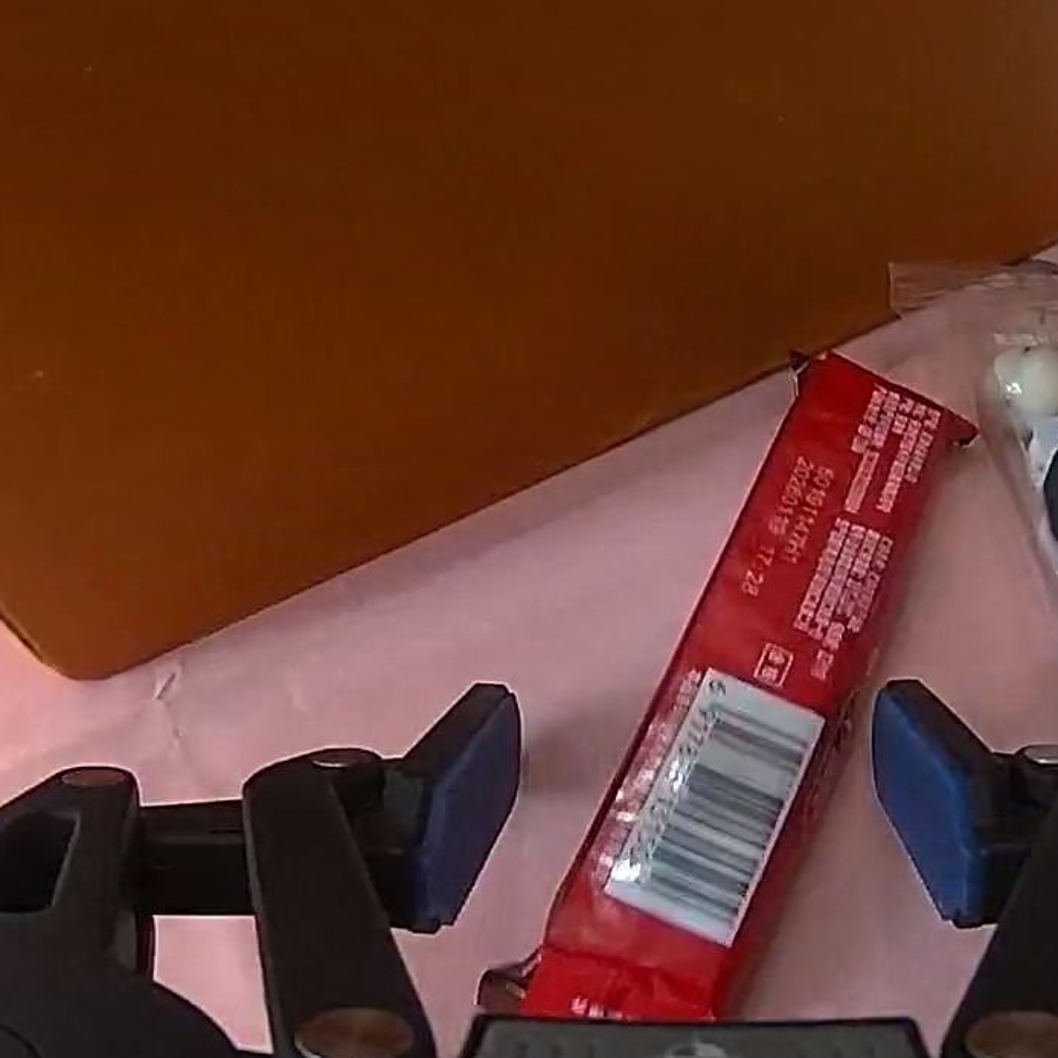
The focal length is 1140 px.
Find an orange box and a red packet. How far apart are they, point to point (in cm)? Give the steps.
Orange box: pixel (270, 104), depth ≈ 12.2 cm
Red packet: pixel (668, 909), depth ≈ 13.5 cm
Gap across the image ≈ 10.8 cm
Depth gap = 13.5 - 12.2 = 1.3 cm
Total distance = sqrt(gap across the image^2 + depth gap^2) = sqrt(10.8^2 + 1.3^2) = 10.9 cm
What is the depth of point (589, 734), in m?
0.17
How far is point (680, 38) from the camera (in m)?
0.15
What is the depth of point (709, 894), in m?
0.14
